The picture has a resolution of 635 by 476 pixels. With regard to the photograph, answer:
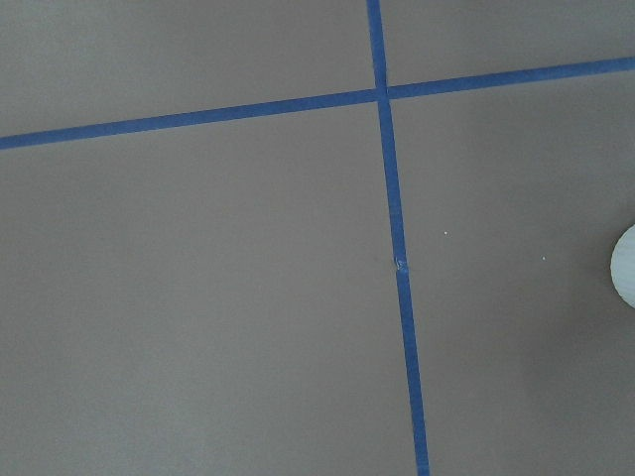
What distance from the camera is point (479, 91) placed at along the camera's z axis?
0.355 metres

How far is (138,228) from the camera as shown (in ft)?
1.226

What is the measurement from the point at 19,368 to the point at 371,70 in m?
0.378

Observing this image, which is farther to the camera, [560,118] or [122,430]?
[122,430]

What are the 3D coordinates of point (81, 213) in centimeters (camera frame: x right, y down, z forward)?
(-19.2, -2.2, 37.5)

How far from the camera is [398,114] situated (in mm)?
359

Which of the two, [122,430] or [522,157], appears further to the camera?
[122,430]

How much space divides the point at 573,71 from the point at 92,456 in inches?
19.54

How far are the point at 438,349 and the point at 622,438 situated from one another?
0.539ft

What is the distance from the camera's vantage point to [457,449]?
0.374 metres

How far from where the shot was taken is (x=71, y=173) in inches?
14.69

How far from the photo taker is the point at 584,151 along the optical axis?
1.162 ft

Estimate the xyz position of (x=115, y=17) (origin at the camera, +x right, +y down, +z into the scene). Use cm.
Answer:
(-16.0, -17.7, 36.4)

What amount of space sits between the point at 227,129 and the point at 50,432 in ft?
0.969

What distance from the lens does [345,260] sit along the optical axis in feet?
1.207

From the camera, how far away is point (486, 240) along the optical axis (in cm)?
36.2

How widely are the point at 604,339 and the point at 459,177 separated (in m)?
0.172

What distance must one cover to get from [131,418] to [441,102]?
35.9 cm

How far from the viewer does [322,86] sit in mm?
360

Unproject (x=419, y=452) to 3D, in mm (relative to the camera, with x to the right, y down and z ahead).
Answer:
(82, 173, 375)
